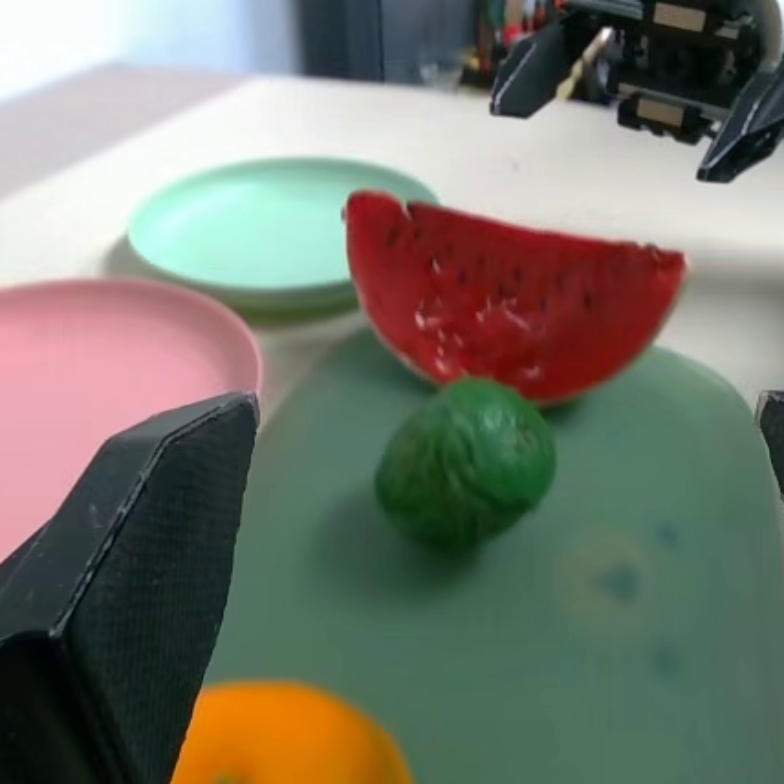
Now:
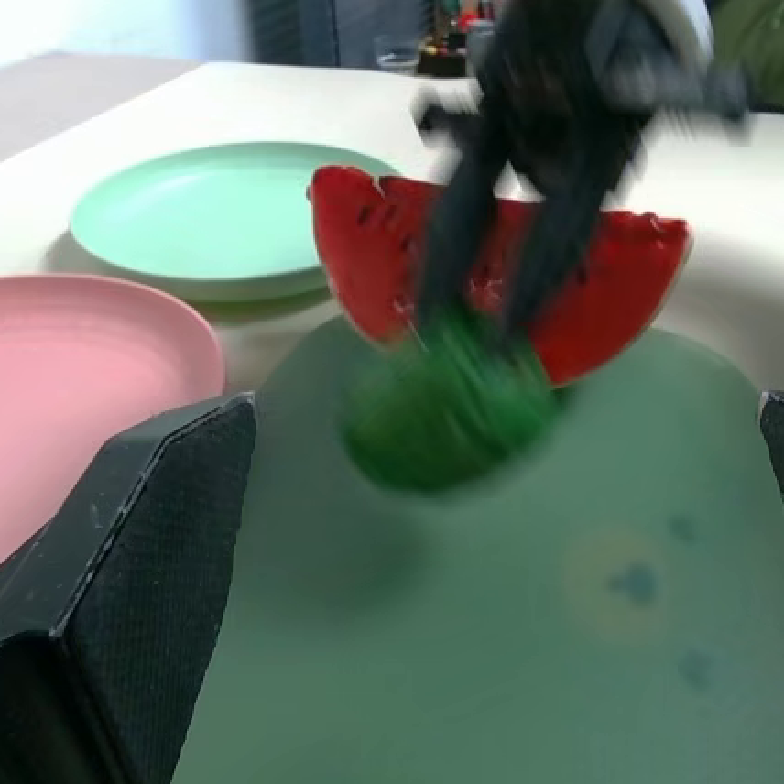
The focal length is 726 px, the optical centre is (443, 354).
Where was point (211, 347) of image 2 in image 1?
[251, 351]
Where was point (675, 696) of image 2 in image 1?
[648, 685]
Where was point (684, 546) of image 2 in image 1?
[670, 552]
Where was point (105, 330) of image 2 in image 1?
[155, 332]
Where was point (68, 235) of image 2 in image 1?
[125, 241]
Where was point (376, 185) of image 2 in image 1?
[404, 210]
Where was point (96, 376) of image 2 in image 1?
[146, 374]
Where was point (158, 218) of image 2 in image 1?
[206, 228]
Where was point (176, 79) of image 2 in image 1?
[228, 92]
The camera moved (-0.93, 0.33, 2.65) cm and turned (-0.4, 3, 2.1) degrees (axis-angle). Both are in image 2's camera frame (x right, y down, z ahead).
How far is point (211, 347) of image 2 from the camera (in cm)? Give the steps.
In image 1: (251, 351)
Lens distortion: small
Without the rotation = (251, 351) rotated by (0.4, -3, -2.1) degrees = (210, 354)
Disparity in y = 354 - 347 = 7 px, too small to triangulate
Depth: about 30.6 cm
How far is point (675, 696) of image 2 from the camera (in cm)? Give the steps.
In image 1: (648, 685)
Lens distortion: small
Without the rotation = (648, 685) rotated by (0.4, -3, -2.1) degrees = (619, 668)
Disparity in x = 619 - 675 = -56 px
Pixels from centre = 619 - 443 = 176 px
Depth = (focal length * move right - pixels from centre * move ahead) / disparity = (726 * (-0.93) - 176 * 2.65) / (-56) = (-675.18 - 466.4) / (-56) = -1141.58 / (-56) = 20.4 cm
